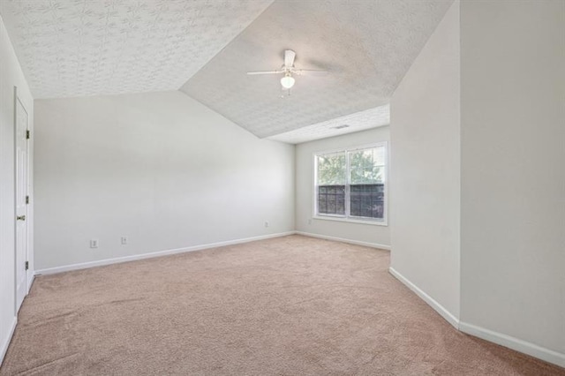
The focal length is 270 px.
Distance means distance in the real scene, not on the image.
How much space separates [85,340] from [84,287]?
1.48 metres

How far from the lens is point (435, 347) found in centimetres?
202

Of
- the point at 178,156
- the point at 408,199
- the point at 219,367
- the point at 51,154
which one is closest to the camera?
the point at 219,367

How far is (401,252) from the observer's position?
11.5ft

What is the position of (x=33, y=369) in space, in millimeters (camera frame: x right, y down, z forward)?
(-1634, 1188, 1789)

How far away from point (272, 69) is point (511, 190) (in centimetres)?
321

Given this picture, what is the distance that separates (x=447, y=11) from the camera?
7.89 feet

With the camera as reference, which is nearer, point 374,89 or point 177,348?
point 177,348

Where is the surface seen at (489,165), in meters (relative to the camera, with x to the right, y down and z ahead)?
(1.59, -0.17, 2.09)

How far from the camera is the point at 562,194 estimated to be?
5.91 feet

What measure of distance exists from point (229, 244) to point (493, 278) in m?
4.67

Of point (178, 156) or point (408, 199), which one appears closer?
point (408, 199)

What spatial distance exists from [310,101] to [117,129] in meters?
3.20

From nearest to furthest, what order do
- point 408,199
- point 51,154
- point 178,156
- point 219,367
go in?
point 219,367 → point 408,199 → point 51,154 → point 178,156

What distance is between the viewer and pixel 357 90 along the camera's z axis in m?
3.88

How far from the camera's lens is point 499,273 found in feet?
6.72

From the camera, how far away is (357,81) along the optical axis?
3.70 metres

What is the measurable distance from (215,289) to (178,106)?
3567 mm

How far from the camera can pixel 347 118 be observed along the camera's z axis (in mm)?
4824

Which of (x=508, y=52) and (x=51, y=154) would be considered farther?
(x=51, y=154)

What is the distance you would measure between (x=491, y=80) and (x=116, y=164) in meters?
4.95

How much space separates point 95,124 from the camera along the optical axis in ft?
14.1

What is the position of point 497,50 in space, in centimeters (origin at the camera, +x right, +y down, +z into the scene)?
(162, -103, 206)
